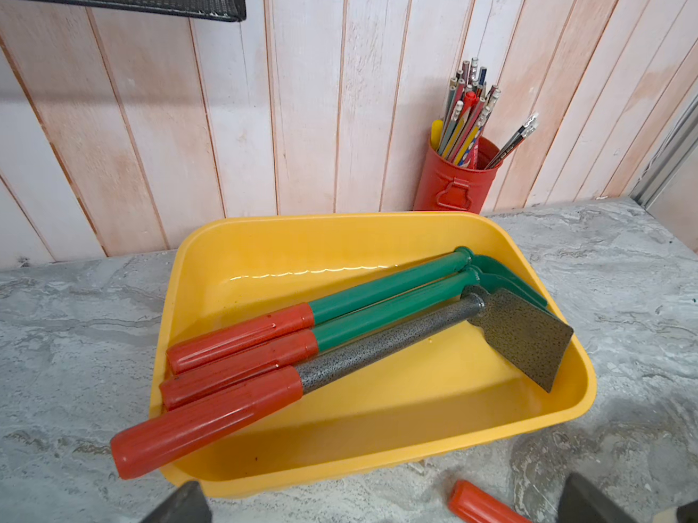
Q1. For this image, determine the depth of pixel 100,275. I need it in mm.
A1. 407 millimeters.

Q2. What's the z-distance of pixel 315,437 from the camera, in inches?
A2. 11.9 inches.

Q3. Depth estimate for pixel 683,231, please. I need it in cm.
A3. 60.2 centimeters.

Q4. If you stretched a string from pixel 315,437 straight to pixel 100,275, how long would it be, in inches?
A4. 11.2 inches.

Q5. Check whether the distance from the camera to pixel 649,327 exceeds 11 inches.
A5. Yes.

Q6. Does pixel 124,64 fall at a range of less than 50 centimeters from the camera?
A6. Yes.

